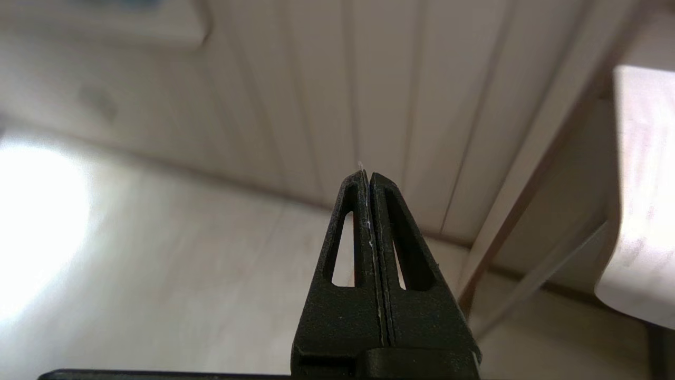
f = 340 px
Tell me how far into the scene the spot at 209,331 sits, measured from the camera. I need it in cm. Roughly is fine. Answer in JSON.
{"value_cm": 95}
Tell me how far into the scene the spot at 200,313 sits, measured from the camera. I need it in cm. Roughly is fine. Answer in JSON.
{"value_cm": 98}
Tell me how far into the scene the spot at 243,306 sits, measured from the camera. I need it in cm. Roughly is fine. Answer in JSON.
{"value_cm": 97}
Tell me how far into the scene the spot at 549,360 sits, measured from the camera. I need it in cm. Roughly is fine. Answer in JSON.
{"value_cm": 94}
